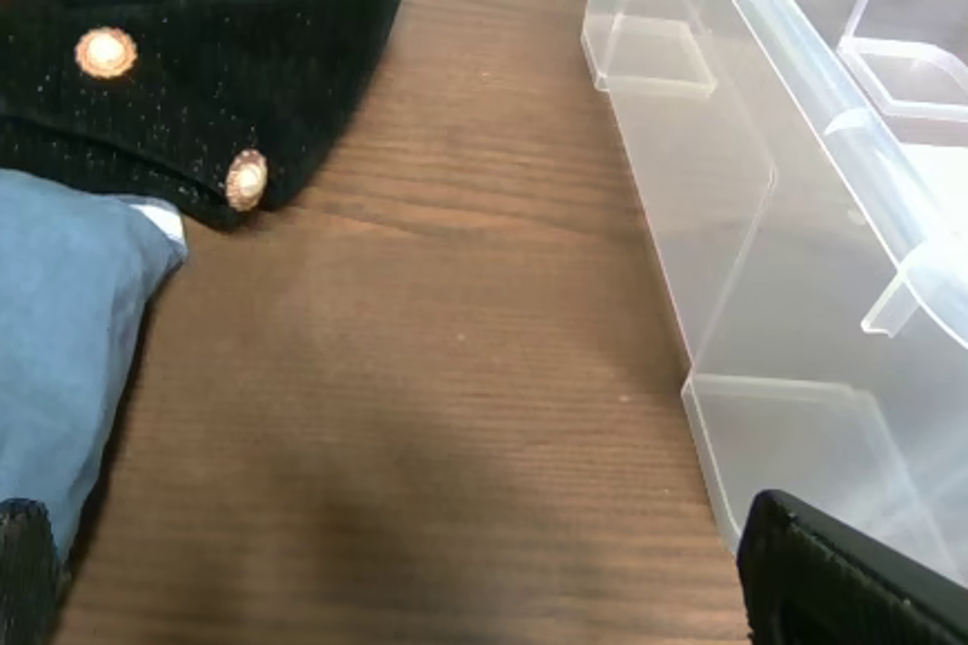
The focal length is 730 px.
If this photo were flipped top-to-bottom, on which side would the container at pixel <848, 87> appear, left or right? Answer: right
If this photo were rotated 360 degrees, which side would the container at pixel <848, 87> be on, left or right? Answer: right
